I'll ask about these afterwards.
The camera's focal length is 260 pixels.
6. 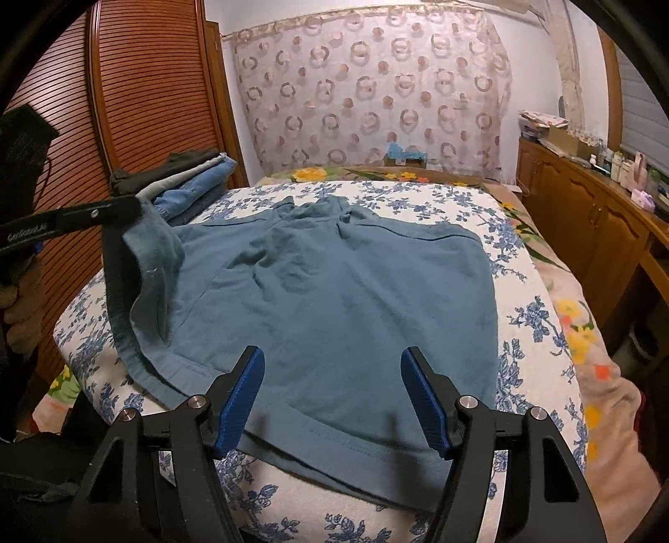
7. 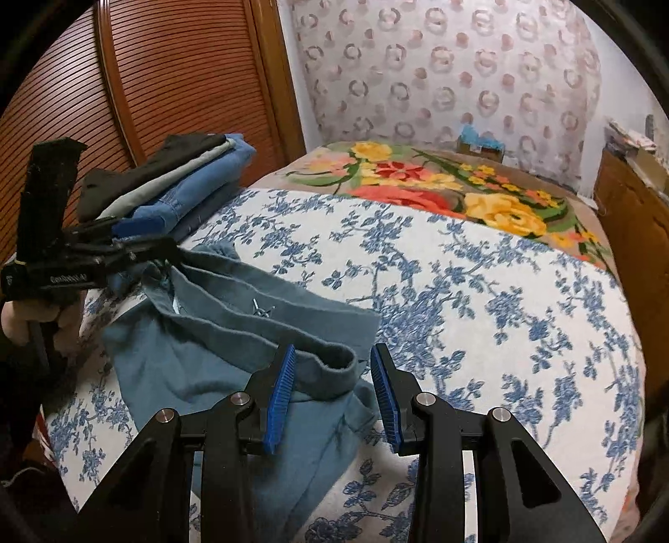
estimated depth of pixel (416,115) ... 1.520 m
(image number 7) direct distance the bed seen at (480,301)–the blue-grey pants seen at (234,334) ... 0.184 m
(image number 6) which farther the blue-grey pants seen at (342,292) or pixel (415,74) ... pixel (415,74)
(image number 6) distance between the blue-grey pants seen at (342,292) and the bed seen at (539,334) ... 0.175 m
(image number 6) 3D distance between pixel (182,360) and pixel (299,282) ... 0.119 m
